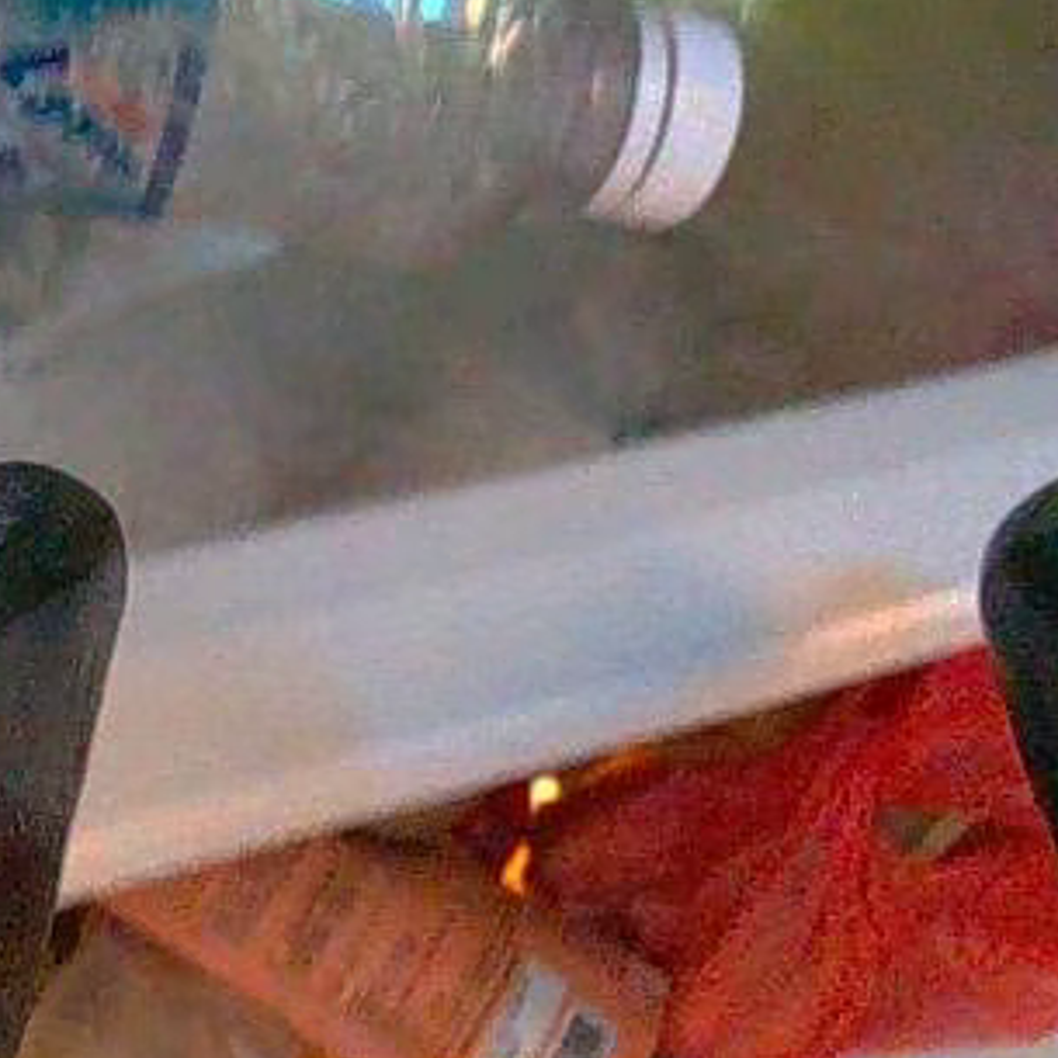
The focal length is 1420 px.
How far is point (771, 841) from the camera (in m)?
0.32
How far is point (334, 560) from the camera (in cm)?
14.6
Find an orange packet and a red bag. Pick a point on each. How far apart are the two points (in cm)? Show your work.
Orange packet: pixel (508, 1028), depth ≈ 29.7 cm
Red bag: pixel (848, 889), depth ≈ 31.2 cm
Difference across the image ≈ 8.0 cm
Depth difference = 31.2 - 29.7 = 1.5 cm
Straight-line distance = √(difference across the image² + depth difference²) = √(8.0² + 1.5²) = 8.1 cm
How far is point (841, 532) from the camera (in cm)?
15.2
